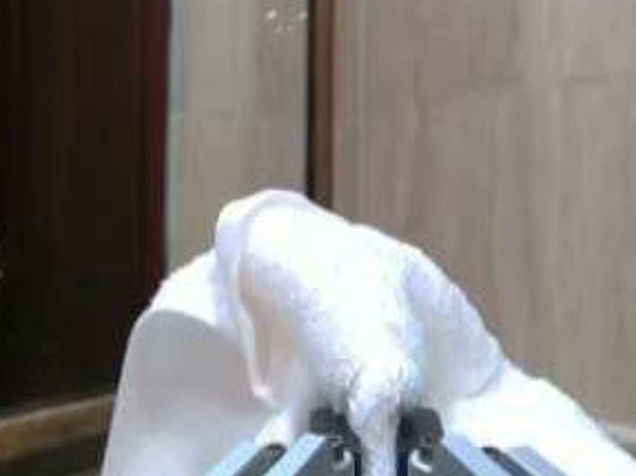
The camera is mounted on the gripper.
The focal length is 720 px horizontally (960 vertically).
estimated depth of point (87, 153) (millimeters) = 1433
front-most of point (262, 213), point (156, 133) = point (262, 213)
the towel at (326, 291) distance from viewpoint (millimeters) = 219
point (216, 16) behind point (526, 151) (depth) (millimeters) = 279
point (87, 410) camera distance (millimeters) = 598
